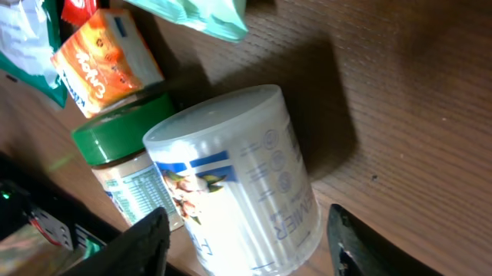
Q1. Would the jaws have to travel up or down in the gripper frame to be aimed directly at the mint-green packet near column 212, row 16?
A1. Up.

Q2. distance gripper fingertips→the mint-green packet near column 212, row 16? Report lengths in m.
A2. Roughly 0.102 m.

